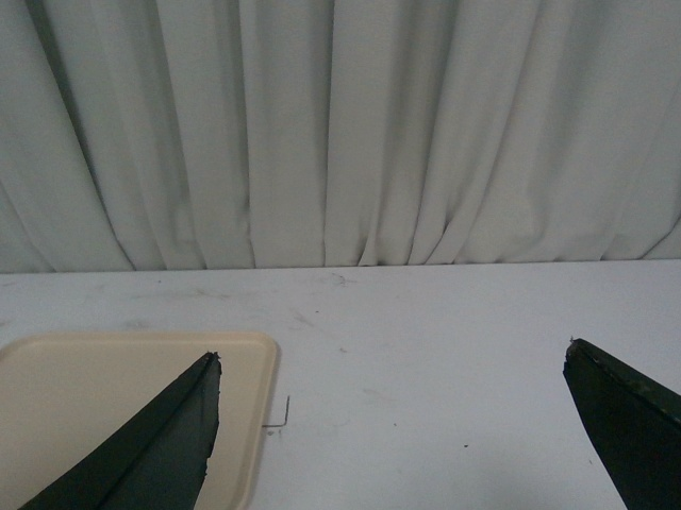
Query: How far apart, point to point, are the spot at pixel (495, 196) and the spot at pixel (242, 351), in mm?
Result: I'd say 379 mm.
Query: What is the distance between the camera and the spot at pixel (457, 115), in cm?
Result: The spot at pixel (457, 115) sits about 48.2 cm away.
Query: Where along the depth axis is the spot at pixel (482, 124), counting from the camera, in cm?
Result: That's 49.4 cm.
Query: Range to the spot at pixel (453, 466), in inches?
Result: Looks like 14.2 in.
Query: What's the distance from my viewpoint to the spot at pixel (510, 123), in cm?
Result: Roughly 50.4 cm from the viewpoint.
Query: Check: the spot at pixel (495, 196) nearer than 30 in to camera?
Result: Yes.
